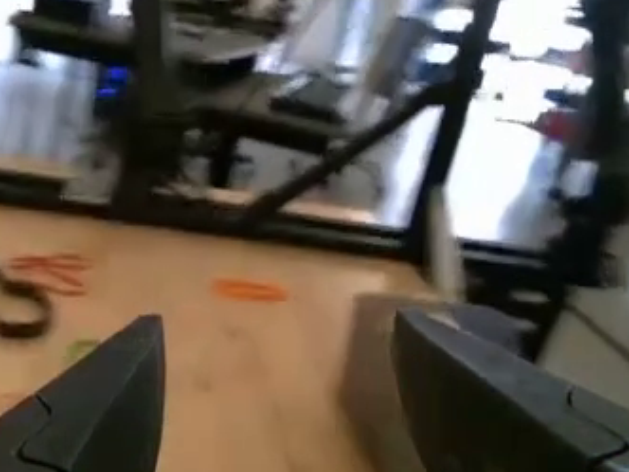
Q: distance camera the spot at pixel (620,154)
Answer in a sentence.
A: From the viewpoint of this photo, the spot at pixel (620,154) is 82.6 cm away.
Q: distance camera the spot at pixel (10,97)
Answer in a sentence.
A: From the viewpoint of this photo, the spot at pixel (10,97) is 402.1 cm away.
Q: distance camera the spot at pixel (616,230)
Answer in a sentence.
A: From the viewpoint of this photo, the spot at pixel (616,230) is 87.2 cm away.
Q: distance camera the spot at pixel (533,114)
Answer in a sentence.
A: From the viewpoint of this photo, the spot at pixel (533,114) is 527.9 cm away.
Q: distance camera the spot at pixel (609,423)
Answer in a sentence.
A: From the viewpoint of this photo, the spot at pixel (609,423) is 7.0 cm away.
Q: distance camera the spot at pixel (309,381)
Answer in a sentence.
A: From the viewpoint of this photo, the spot at pixel (309,381) is 51.3 cm away.
